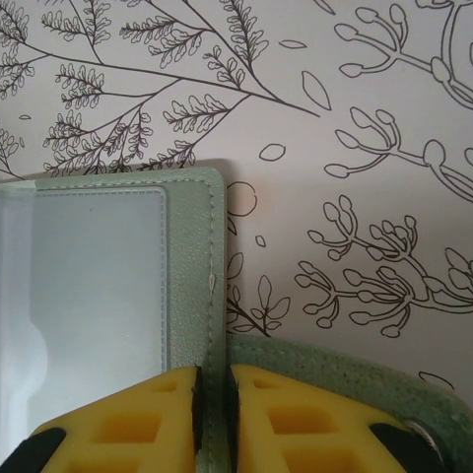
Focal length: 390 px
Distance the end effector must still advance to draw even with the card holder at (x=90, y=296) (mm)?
Approximately 20 millimeters.
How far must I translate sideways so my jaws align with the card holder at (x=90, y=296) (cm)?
3.4 centimeters left.
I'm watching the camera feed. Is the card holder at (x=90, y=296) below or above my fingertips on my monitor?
Above.
